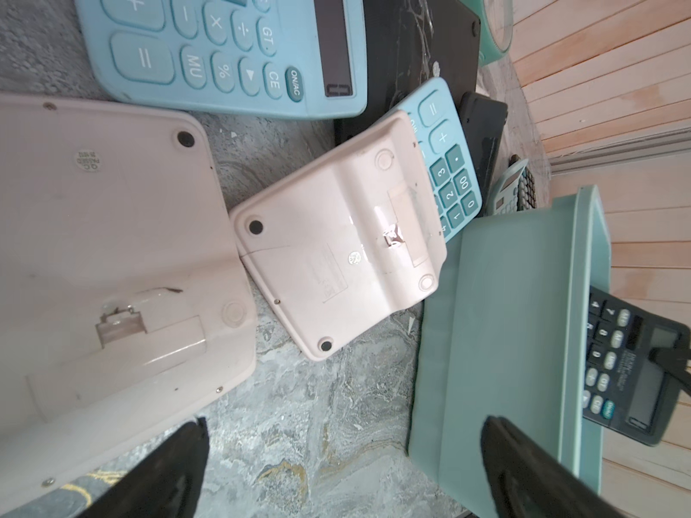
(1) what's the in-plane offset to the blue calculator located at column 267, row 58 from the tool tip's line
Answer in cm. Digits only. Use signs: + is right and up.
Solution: -4.3, +11.1
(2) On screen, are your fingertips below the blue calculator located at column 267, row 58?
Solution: yes
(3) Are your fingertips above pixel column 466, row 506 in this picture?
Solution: yes
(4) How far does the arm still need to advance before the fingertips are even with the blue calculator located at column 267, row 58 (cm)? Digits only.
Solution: 13.1
